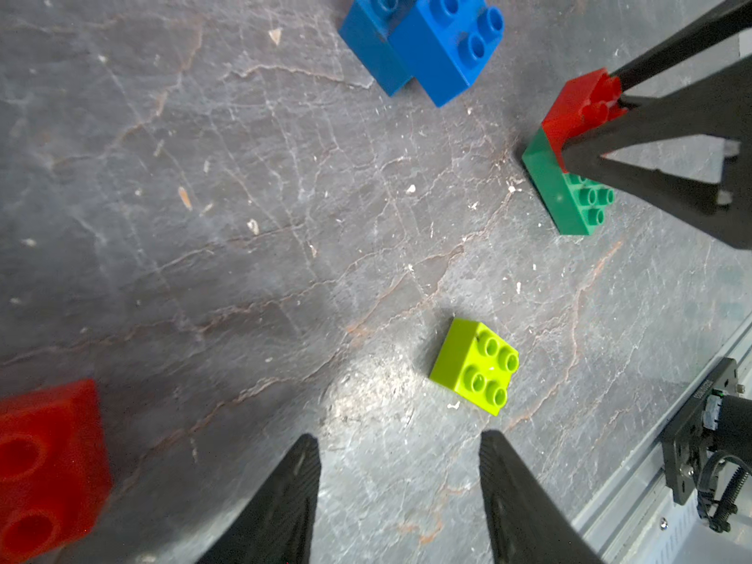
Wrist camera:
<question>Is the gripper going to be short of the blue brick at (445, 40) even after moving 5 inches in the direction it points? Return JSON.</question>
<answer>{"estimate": false}</answer>
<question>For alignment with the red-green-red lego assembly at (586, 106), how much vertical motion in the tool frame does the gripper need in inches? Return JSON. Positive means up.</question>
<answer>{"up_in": 3.4}</answer>
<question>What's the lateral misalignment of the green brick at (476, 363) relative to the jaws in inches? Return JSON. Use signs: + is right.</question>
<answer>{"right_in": 1.4}</answer>
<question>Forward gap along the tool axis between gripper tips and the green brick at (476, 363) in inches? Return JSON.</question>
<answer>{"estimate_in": 1.9}</answer>
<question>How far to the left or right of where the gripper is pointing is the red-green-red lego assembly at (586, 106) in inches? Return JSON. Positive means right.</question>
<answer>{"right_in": 3.6}</answer>
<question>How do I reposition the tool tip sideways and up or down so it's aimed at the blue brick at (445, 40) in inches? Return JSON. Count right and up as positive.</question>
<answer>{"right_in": 0.7, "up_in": 4.2}</answer>
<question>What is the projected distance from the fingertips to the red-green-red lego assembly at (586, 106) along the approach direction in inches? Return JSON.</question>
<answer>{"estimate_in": 4.2}</answer>
